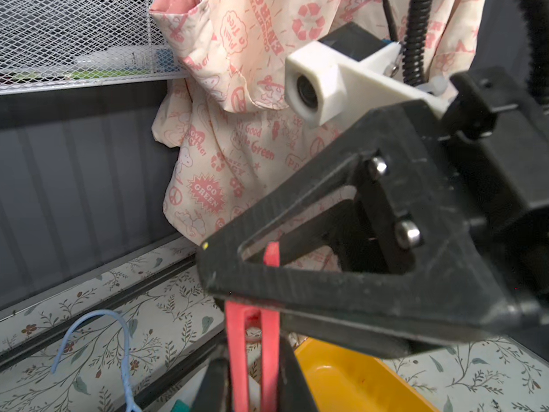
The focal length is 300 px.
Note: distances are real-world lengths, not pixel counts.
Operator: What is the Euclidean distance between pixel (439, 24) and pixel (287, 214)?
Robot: 22.4 centimeters
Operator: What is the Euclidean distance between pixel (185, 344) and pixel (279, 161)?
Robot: 30.4 centimeters
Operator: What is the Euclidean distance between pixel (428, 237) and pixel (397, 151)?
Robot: 2.7 centimeters
